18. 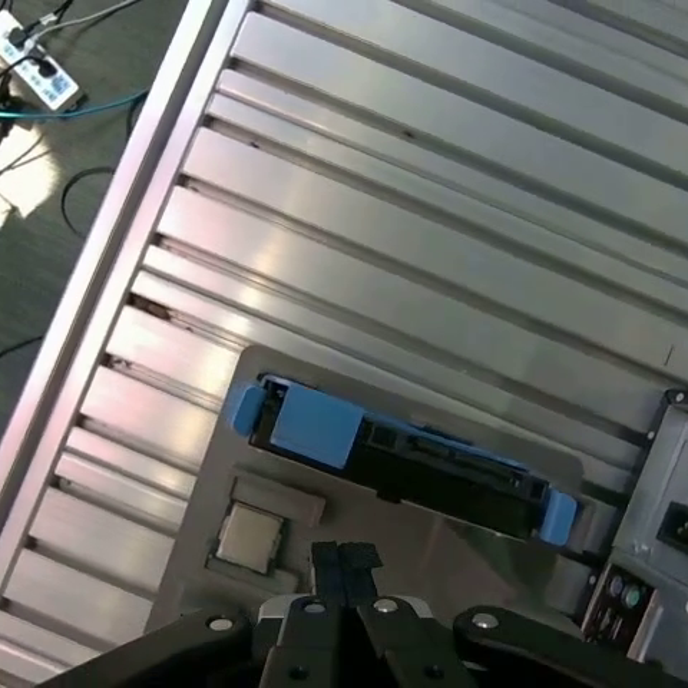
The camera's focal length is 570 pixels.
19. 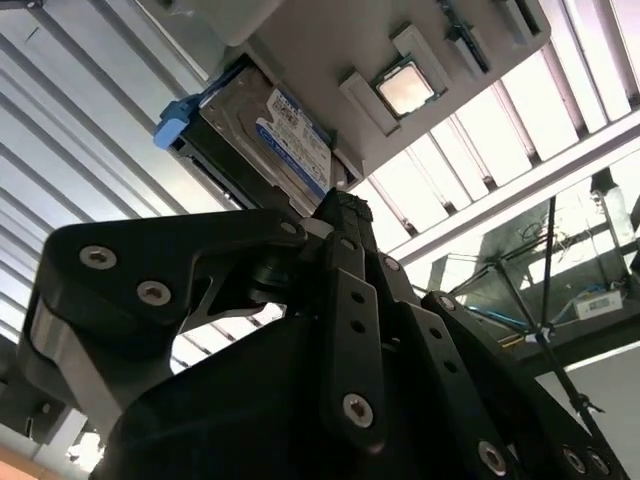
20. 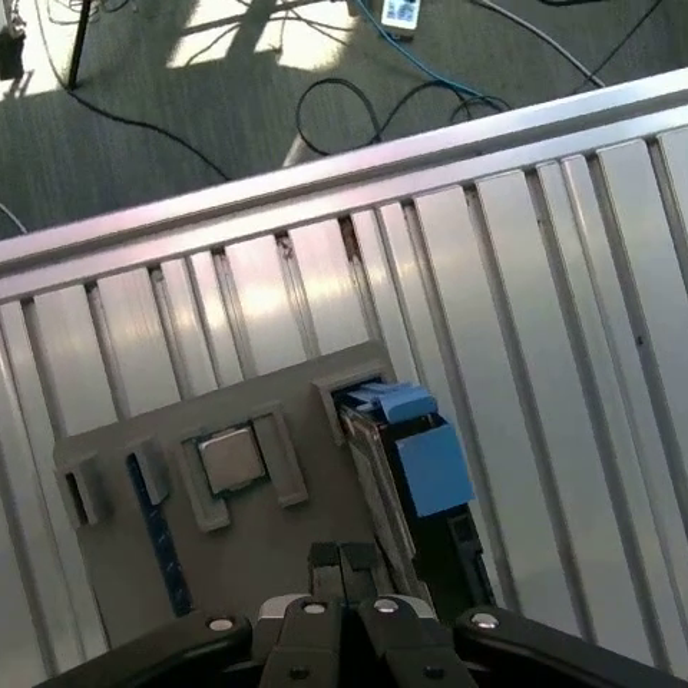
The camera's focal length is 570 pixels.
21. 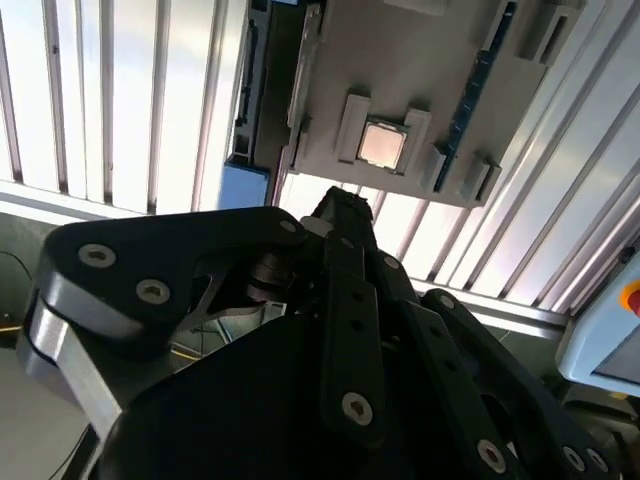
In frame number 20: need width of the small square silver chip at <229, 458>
I'd estimate 3.2 cm.
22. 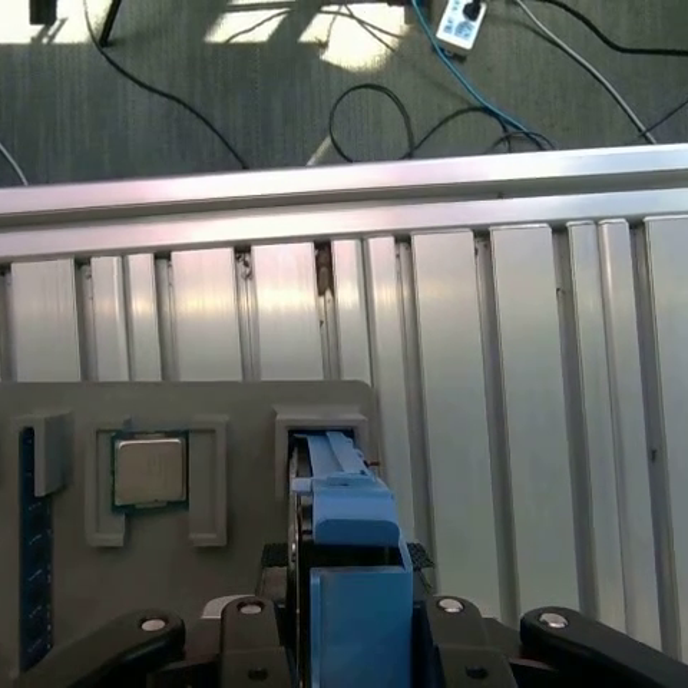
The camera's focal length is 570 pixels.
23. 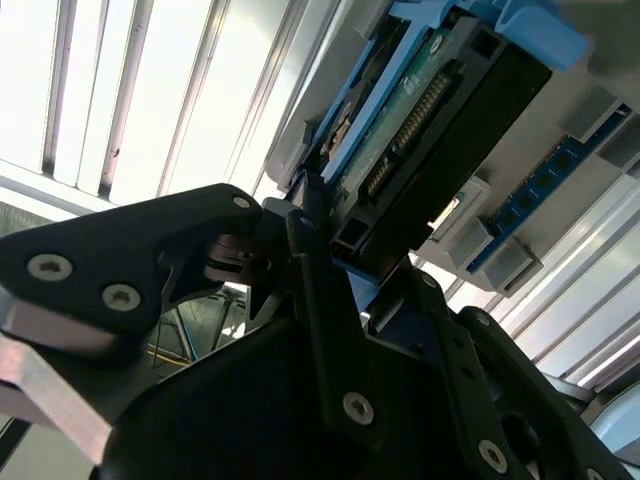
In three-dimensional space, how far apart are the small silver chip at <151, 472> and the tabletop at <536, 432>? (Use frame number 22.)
My estimate is 18.9 cm.
